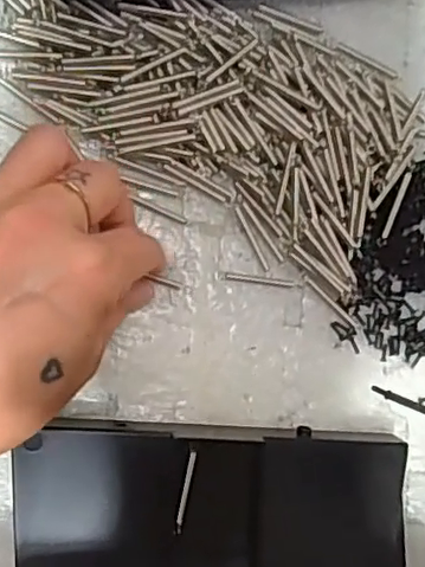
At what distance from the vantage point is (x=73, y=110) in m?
0.300

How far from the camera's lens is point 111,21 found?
0.306m

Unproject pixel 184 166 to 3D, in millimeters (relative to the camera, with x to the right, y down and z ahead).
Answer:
(-13, -50, 307)

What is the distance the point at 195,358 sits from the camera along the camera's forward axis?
11.79 inches

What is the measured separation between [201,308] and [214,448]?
64 millimetres

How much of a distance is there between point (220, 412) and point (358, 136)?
5.33 inches

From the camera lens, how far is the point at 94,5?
1.005ft

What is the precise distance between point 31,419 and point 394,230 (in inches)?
7.44

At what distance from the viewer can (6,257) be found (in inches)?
8.33

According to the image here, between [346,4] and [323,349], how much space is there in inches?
6.25

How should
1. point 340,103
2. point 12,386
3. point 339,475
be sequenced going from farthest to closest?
point 340,103 → point 339,475 → point 12,386

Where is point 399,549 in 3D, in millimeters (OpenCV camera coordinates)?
(82, 116, 288)

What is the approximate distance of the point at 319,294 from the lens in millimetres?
313

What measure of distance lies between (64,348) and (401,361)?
0.557ft

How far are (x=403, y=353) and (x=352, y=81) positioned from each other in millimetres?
124

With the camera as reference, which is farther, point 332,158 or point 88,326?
point 332,158

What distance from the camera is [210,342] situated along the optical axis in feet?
0.989

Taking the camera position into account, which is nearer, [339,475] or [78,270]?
[78,270]

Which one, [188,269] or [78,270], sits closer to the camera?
[78,270]

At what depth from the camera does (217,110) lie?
30.5 cm

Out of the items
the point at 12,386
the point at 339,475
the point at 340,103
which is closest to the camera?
the point at 12,386

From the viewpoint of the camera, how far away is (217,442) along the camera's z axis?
27.1 cm

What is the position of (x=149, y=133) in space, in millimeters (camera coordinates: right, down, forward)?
(-28, -63, 302)
